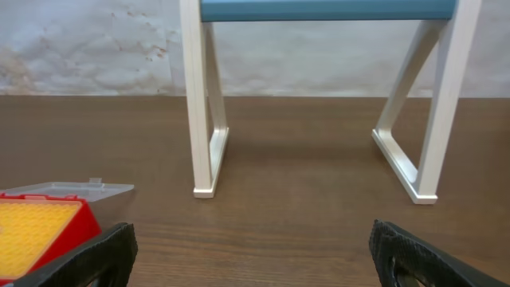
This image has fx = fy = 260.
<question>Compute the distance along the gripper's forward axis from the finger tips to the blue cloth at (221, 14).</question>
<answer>23.3 centimeters from the fingertips.</answer>
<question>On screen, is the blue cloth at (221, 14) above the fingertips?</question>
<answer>Yes.</answer>
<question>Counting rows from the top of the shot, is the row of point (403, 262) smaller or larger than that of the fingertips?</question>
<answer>The row number is larger for point (403, 262).</answer>
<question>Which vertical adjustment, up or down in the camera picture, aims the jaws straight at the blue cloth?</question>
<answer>That's a move up.</answer>
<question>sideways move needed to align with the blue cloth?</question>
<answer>Roughly 3.8 centimeters left.</answer>
